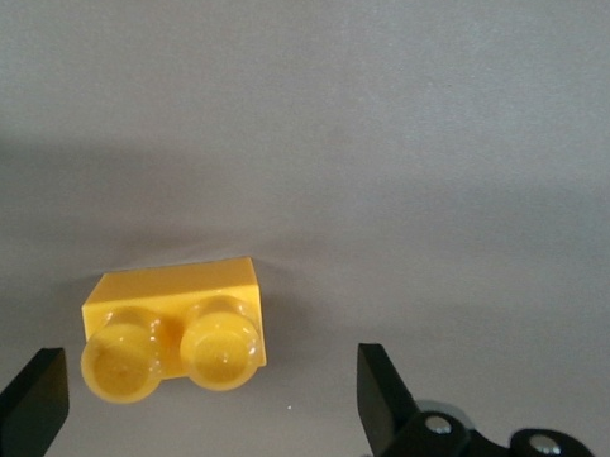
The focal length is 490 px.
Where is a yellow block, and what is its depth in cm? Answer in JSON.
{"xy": [172, 322], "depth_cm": 17.3}
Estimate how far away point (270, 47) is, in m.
0.202
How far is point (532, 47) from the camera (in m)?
0.211
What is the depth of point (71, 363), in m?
0.208
